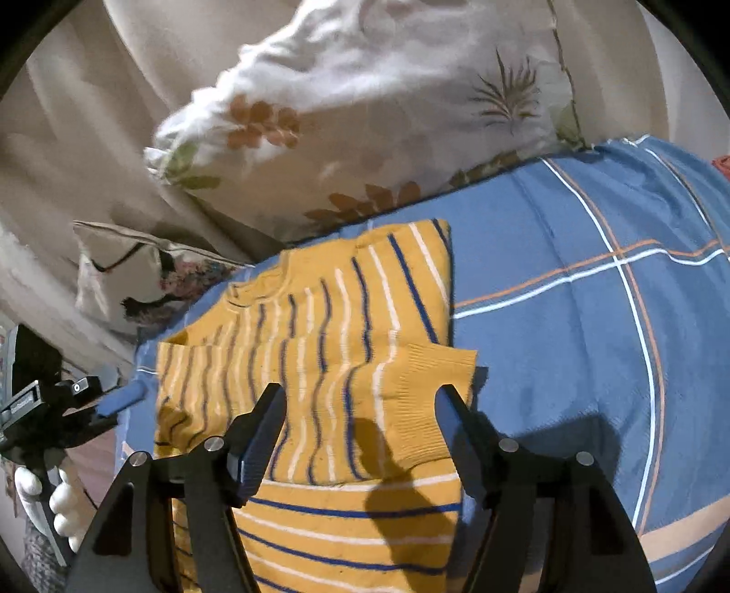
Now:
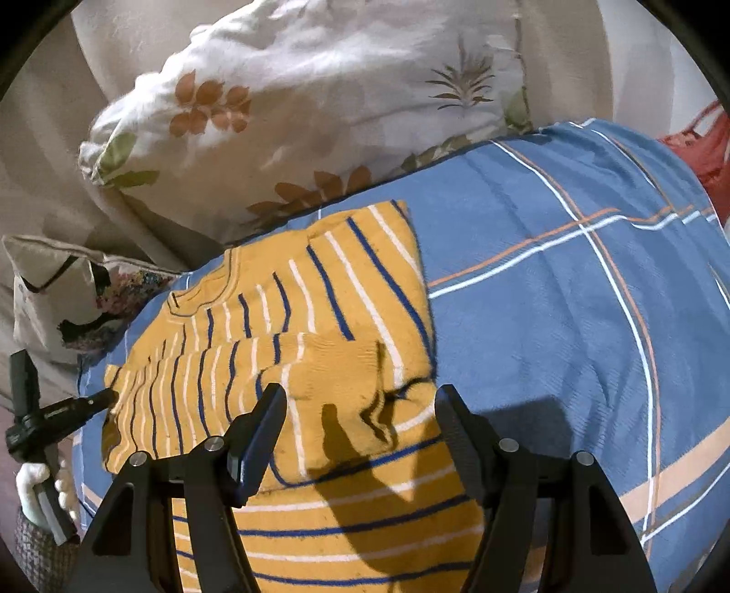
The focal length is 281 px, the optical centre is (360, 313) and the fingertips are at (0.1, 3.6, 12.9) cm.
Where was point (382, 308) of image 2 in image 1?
[406, 325]
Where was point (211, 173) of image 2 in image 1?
[269, 182]
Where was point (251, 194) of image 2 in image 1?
[306, 201]
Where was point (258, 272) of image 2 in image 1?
[309, 275]
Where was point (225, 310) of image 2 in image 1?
[275, 307]
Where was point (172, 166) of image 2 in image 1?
[232, 174]
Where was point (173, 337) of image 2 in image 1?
[228, 324]
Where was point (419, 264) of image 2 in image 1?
[449, 285]
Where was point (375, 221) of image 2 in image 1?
[414, 239]
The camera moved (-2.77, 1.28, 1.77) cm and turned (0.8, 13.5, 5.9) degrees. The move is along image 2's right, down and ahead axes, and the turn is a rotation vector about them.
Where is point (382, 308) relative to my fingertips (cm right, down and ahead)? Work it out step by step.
Match in image 1: (406, 325)
Lens distortion: small
Corrected for the turn = (406, 325) rotated by (-0.8, -13.5, -5.9) degrees = (341, 327)
Parallax in x = 341 - 382 = -41 px
Pixels from centre = 341 - 360 = -19 px
Depth = (focal length * move right - pixels from centre * move ahead) / parallax = (281 * (-2.77) - (-19) * 1.77) / (-41) = (-778.37 - (-33.63)) / (-41) = -744.74 / (-41) = 18.2 cm
Right of the camera = (x - centre x) * depth / focal length = (382 - 360) * 18.2 / 281 = 1.4 cm
Down from the camera = (y - centre y) * depth / focal length = (308 - 313) * 18.2 / 281 = -0.3 cm
Offset = (right, down, depth) - fingertips = (1.4, -0.3, 18.2) - (0.1, 3.6, 12.9) = (1.3, -3.9, 5.3) cm
Would the fingertips close on that exact spot? no
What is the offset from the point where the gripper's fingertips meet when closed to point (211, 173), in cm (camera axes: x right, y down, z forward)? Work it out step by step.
Match in image 1: (269, 182)
Lens distortion: too large to triangulate
Depth by eye ~ 22.3 cm
Right of the camera ~ -14.6 cm
Down from the camera ~ -13.8 cm
Offset = (right, down, depth) - fingertips = (-14.6, -13.8, 22.3) - (0.1, 3.6, 12.9) = (-14.7, -17.4, 9.4) cm
Would the fingertips close on that exact spot? no
